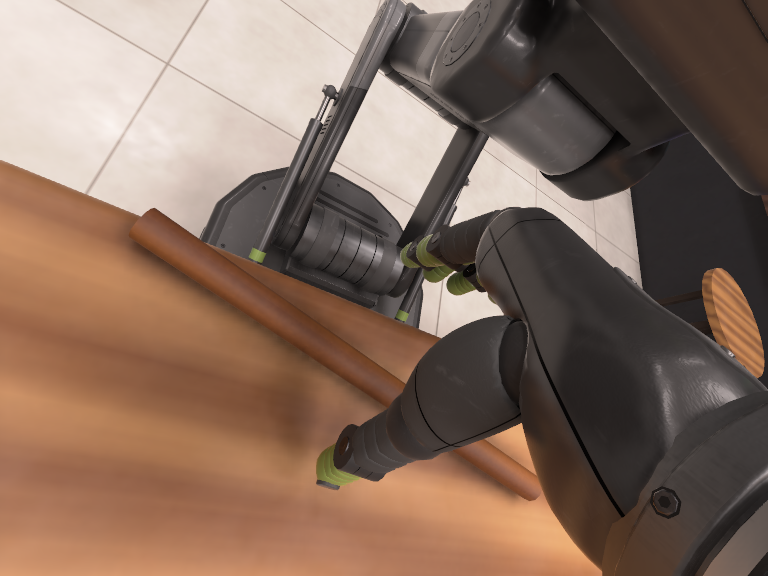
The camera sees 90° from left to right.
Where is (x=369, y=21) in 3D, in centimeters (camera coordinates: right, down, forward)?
(-5.8, -106.0, 153.6)

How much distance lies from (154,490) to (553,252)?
0.16 metres

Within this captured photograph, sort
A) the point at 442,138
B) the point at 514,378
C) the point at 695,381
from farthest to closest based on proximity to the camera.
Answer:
the point at 442,138 → the point at 514,378 → the point at 695,381

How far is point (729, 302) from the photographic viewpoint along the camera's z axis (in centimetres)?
151.9

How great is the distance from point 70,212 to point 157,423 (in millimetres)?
92

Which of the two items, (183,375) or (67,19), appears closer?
(183,375)

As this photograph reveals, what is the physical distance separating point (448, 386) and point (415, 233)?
2.402 feet

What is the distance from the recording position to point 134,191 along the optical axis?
89.5 centimetres

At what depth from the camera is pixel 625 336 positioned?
7.4cm

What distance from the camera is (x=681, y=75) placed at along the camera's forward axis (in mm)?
257

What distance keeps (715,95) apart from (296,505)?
0.36 m

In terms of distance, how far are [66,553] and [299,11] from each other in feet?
5.29

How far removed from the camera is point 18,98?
821 millimetres

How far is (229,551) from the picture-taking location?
0.15m

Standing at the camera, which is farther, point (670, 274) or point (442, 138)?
point (670, 274)

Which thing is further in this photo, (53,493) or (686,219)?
(686,219)

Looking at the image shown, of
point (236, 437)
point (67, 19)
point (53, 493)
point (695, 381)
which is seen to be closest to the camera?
point (695, 381)

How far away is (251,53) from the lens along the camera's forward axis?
3.876ft

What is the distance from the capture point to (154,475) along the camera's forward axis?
0.15 metres

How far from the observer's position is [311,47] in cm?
132.5

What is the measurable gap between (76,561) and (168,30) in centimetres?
130.9

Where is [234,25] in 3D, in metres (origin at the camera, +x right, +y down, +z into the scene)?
(-0.455, -0.799, 1.175)

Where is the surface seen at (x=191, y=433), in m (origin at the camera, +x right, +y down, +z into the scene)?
(-0.079, 0.060, 0.158)
